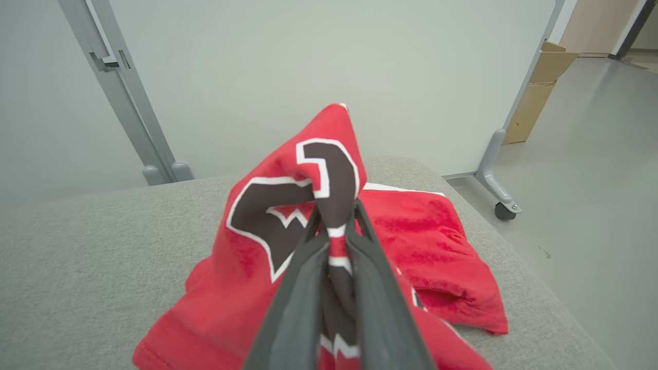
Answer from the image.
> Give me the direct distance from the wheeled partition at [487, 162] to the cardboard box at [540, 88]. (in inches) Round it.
24 inches
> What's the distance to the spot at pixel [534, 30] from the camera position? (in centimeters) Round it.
63 centimeters
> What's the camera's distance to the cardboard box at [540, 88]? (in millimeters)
1124 millimeters
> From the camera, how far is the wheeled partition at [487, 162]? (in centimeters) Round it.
88 centimeters
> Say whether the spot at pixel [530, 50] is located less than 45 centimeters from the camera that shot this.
no
